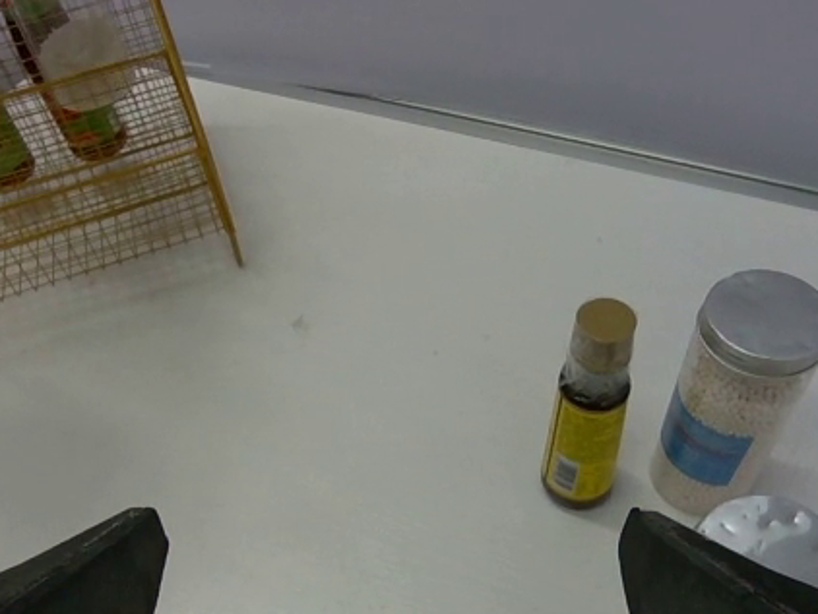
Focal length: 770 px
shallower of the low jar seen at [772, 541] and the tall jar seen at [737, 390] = low jar
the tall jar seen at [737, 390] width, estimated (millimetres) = 57
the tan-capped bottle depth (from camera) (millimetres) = 384
